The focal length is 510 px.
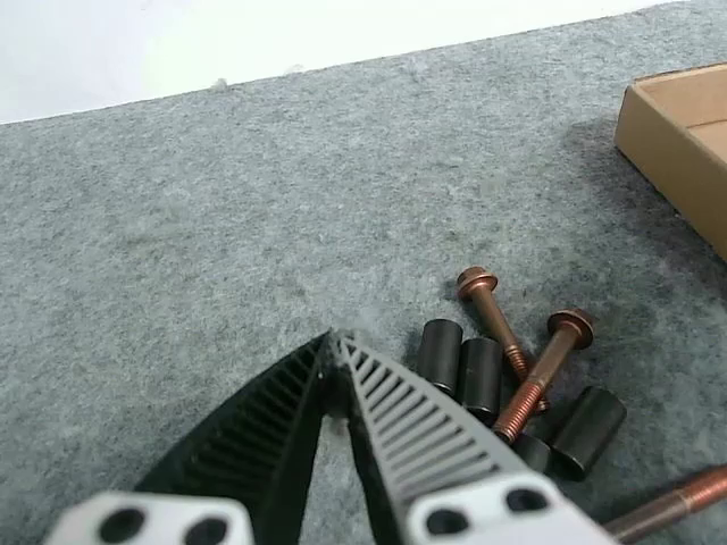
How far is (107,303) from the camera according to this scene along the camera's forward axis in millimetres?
274

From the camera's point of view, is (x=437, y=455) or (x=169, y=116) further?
(x=169, y=116)

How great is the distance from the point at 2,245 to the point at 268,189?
0.543 feet

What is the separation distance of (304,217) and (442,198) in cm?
8.4

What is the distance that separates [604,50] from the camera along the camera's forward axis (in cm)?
41.4

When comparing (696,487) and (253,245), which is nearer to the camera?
(696,487)

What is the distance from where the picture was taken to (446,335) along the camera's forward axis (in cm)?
22.3

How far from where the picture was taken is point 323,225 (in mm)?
302

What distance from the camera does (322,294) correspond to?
0.265 meters

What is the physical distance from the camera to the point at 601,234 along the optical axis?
0.905ft

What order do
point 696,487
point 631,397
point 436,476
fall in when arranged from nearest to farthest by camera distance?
point 436,476, point 696,487, point 631,397

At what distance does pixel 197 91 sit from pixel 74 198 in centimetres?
14.3

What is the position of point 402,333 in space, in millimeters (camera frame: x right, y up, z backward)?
(19, -28, -244)

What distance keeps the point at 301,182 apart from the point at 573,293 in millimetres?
178

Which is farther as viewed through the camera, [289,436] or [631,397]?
[631,397]

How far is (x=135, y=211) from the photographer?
12.84 inches

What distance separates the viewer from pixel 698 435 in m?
0.199

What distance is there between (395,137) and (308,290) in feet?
0.478

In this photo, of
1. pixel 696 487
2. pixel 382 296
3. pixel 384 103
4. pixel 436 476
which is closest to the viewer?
pixel 436 476

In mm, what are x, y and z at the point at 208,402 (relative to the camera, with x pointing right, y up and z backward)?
(-69, -57, -228)

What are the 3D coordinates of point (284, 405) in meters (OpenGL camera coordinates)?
(-0.016, -0.027, -0.105)

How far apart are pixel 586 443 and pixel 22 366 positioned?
257 millimetres

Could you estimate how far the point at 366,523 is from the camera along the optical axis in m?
0.188
